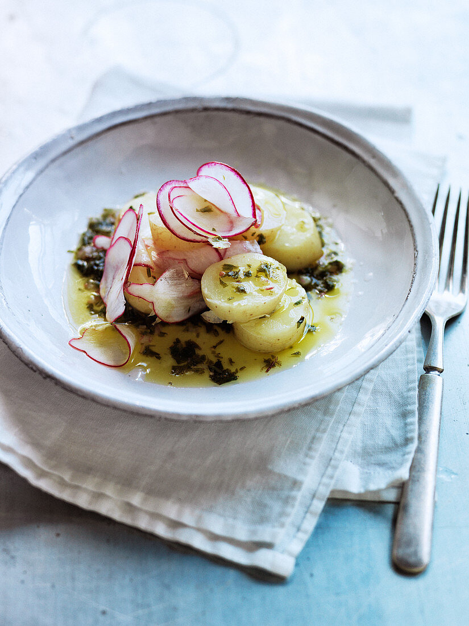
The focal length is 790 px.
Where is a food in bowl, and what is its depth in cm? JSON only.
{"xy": [207, 282], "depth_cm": 39.8}
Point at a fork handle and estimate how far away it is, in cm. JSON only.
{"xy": [420, 484], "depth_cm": 34.9}
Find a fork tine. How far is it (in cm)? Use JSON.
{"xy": [452, 246], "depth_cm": 44.5}
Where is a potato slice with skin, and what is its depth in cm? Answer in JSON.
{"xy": [244, 287], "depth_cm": 39.3}
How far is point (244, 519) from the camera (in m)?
0.342
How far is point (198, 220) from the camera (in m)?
0.405
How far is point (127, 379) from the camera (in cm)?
38.6
